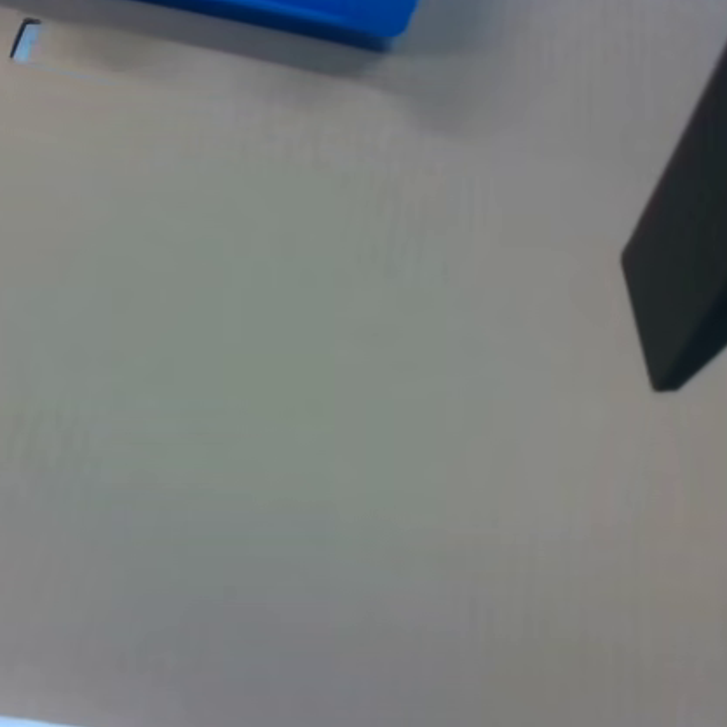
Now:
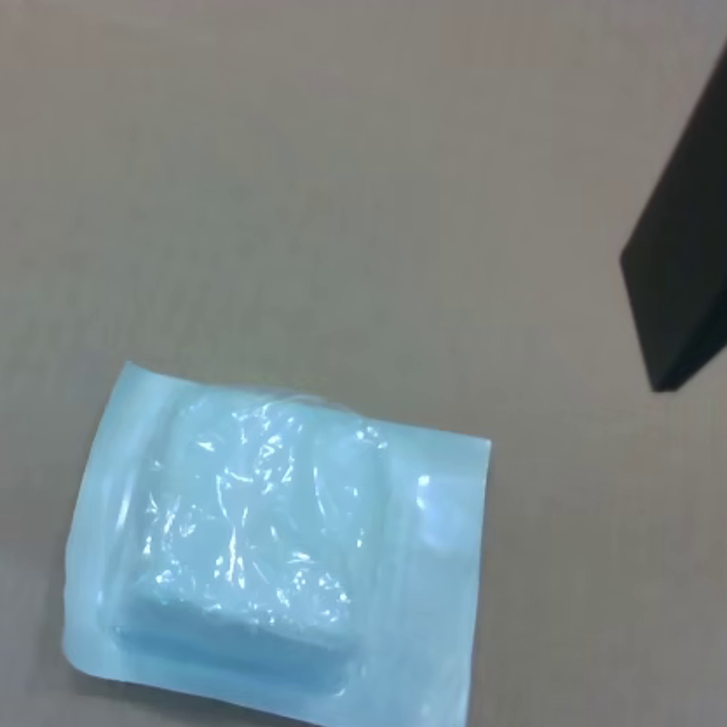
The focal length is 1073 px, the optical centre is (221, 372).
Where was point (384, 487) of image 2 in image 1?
out of view
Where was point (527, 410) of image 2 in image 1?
[244, 713]
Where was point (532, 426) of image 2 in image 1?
[247, 726]
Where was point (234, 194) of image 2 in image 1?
[28, 539]
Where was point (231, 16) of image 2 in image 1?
[30, 376]
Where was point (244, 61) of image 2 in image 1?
[40, 417]
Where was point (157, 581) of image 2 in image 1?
out of view
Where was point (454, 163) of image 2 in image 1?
[200, 497]
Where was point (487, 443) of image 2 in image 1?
out of view
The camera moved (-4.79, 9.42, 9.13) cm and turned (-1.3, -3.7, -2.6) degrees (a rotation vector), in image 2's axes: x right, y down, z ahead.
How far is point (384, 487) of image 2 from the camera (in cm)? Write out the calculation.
Match in image 1: out of view, so can't triangulate
Depth by eye ≈ 22.5 cm
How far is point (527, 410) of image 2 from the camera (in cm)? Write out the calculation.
Match in image 1: (244, 713)
Lens distortion: small
Corrected for the turn = (244, 713) rotated by (1.3, 3.7, 2.6) degrees = (298, 690)
Shift in y = 690 − 410 = 280 px
Pixels from centre = 690 − 372 = 318 px
Depth = (focal length × move down − pixels from centre × move ahead) / shift = (1073 × 9.42 − 318 × 9.13) / 280 = (10107.66 − 2903.34) / 280 = 7204.32 / 280 = 25.7 cm
